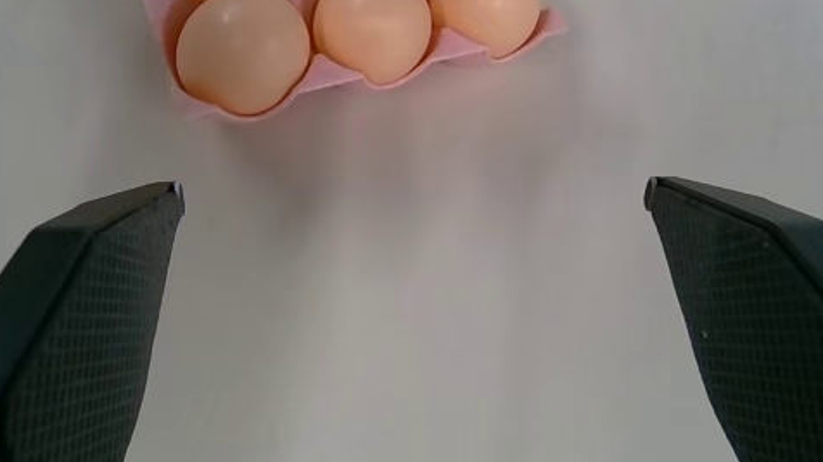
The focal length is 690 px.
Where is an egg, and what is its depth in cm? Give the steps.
Location: (242, 52)
Endpoints: (187, 24), (301, 74)
Apparent size = sqrt((301 - 187)**2 + (74 - 24)**2) = 124 px
Actual size ~ 3.6 cm
Depth = focal length * actual size / apparent size = 690 * 3.6 / 124 = 20.0 cm
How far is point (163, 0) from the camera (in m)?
0.21
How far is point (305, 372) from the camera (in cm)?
17.5
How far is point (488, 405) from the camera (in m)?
0.17
